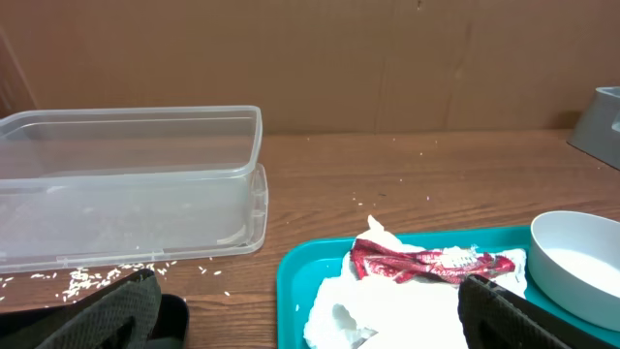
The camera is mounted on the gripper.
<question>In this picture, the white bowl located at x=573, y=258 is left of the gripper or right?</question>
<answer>Right</answer>
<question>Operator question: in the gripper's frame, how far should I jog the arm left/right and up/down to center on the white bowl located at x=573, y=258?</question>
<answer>0.275 m to the right / 0.149 m down</answer>
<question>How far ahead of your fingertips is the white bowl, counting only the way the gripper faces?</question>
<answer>0.184 m</answer>
